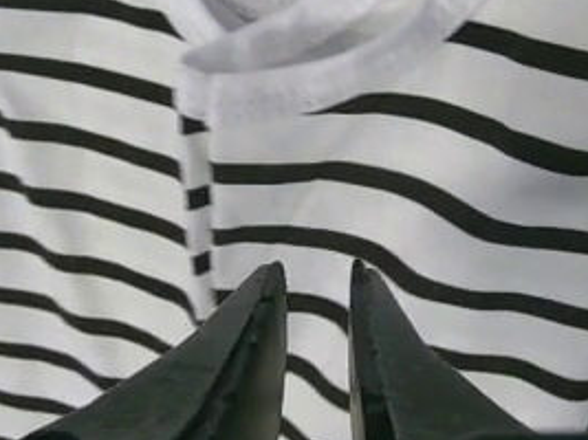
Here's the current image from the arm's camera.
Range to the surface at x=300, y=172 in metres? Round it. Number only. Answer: 0.21
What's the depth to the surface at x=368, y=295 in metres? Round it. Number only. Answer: 0.13
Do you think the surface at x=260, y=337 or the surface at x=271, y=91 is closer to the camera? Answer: surface at x=260, y=337
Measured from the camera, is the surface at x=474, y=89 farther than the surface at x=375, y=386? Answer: yes
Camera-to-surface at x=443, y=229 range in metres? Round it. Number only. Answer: 0.20
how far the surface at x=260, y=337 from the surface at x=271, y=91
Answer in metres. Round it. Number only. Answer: 0.09
